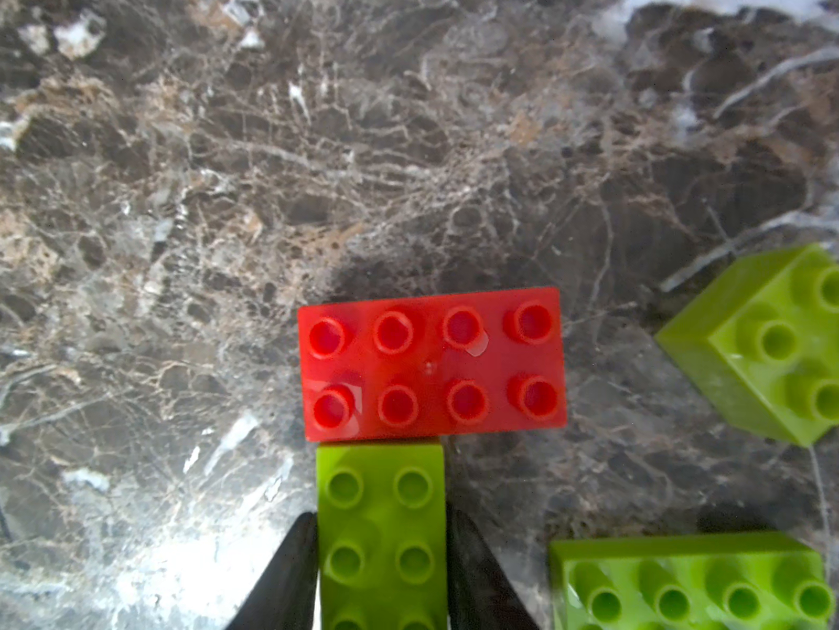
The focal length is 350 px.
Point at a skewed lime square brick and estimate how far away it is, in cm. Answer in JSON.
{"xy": [778, 343], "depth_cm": 8.0}
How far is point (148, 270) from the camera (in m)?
0.111
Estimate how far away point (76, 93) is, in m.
0.113
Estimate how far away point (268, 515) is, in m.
0.108
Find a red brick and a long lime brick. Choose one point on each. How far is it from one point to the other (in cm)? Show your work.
Red brick: pixel (430, 363), depth ≈ 8.4 cm
Long lime brick: pixel (382, 568), depth ≈ 8.1 cm
Offset in the image plane ≈ 4.5 cm
Depth offset = 8.4 − 8.1 = 0.3 cm
Total distance = √(offset in the image plane² + depth offset²) = √(4.5² + 0.3²) = 4.5 cm
